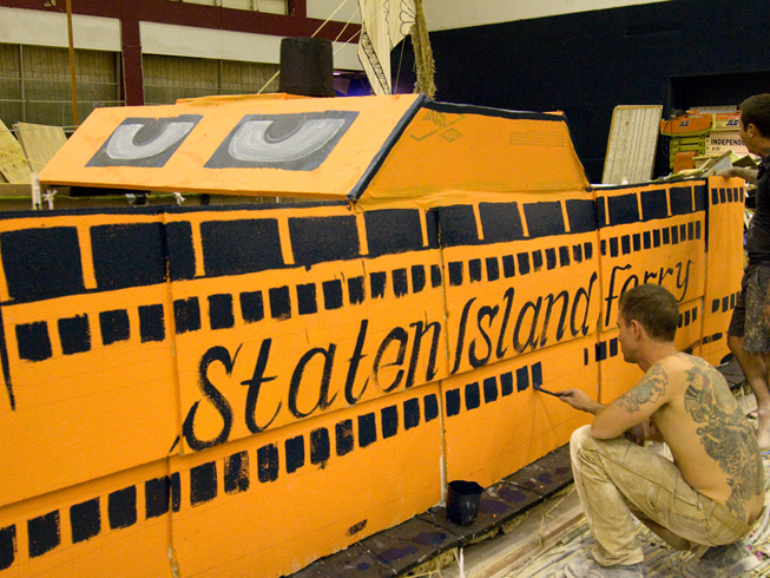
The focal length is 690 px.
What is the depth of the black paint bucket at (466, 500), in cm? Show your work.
Opposite edges: (464, 480), (464, 525)
True size ≈ 19.0 cm
Size in pixels = 525 - 480 = 45 px
Depth = focal length · true size / size in pixels = 690 · 19.0 / 45 = 291.3 cm
